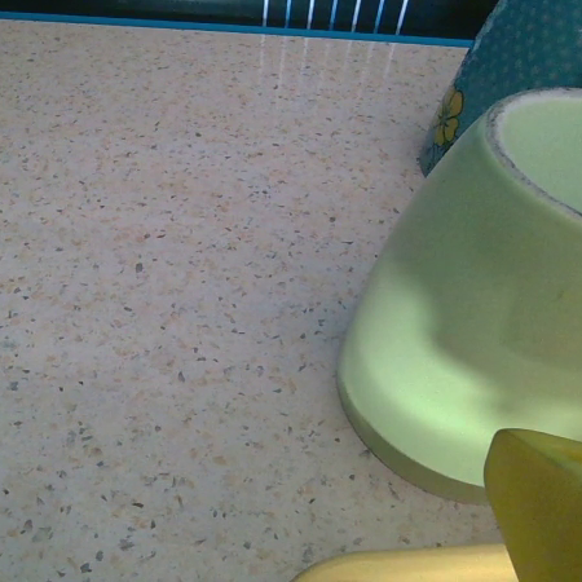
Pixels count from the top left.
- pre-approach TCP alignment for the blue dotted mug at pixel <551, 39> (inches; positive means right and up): (+4.9, +2.6)
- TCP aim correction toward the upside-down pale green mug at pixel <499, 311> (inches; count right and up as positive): (+2.2, +0.6)
